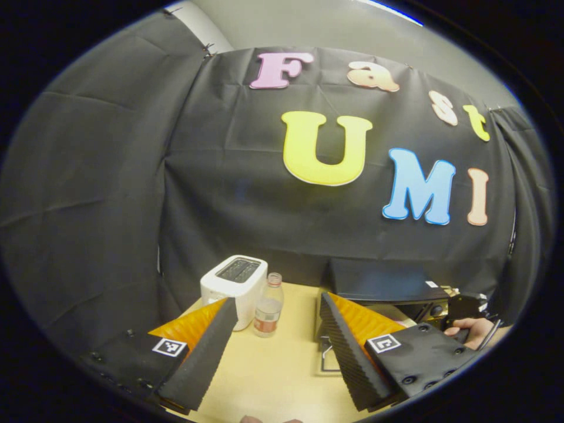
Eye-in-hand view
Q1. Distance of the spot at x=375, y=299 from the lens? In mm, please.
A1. 340 mm

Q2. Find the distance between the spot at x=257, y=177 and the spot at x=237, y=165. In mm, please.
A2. 98 mm

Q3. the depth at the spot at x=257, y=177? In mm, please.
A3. 709 mm

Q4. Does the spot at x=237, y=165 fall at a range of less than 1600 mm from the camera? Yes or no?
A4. yes

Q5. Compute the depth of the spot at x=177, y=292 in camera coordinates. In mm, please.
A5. 850 mm

